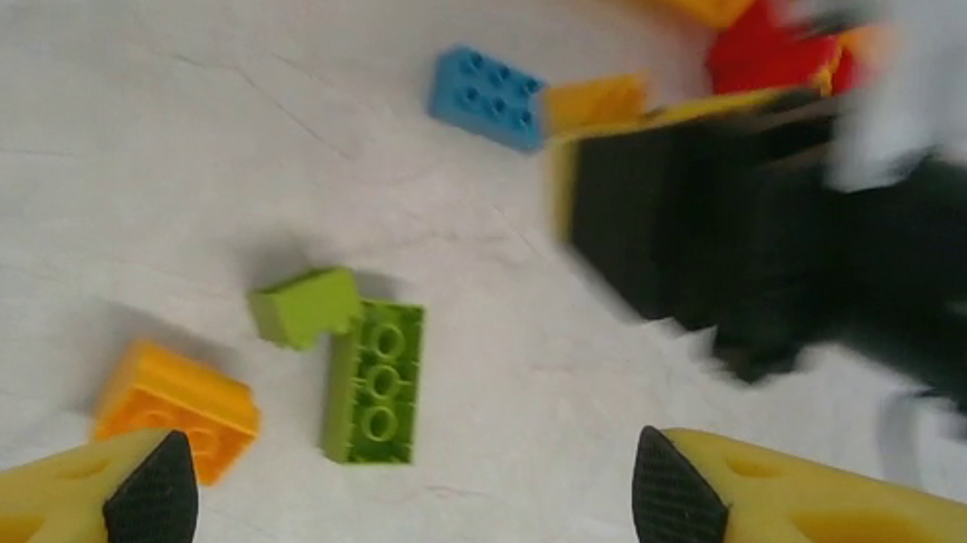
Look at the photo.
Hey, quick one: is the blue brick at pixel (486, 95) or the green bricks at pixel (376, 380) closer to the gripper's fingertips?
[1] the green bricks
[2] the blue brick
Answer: 1
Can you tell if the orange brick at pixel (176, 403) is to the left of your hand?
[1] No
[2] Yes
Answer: 2
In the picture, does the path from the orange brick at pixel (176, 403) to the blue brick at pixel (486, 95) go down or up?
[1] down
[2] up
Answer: 2
